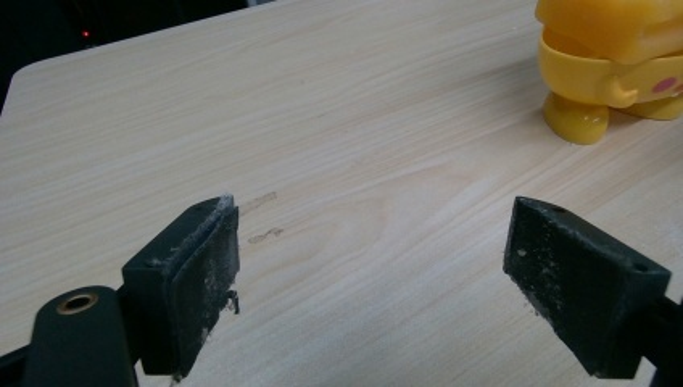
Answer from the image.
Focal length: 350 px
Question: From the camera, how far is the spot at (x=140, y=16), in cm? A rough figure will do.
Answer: 111

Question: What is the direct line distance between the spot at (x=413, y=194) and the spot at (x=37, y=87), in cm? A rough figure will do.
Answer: 36

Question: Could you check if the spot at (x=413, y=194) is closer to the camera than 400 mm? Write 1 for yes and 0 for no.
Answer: 1

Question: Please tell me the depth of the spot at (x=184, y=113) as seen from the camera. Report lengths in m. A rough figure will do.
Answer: 0.28

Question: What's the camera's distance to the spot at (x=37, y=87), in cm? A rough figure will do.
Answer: 33

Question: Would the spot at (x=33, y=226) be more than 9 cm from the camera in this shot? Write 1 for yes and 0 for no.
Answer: 1

